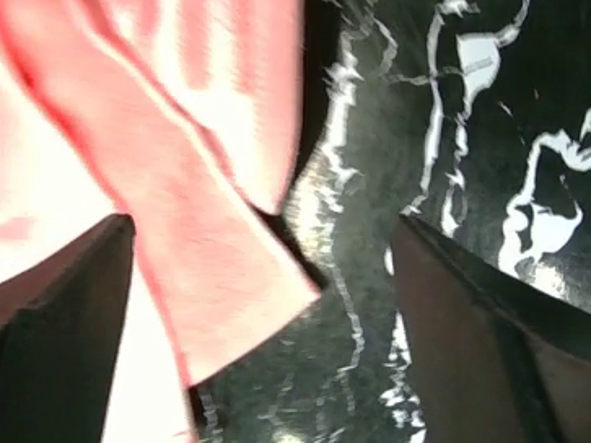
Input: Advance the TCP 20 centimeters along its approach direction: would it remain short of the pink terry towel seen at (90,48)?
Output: No.
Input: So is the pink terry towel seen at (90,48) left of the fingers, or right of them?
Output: Left.
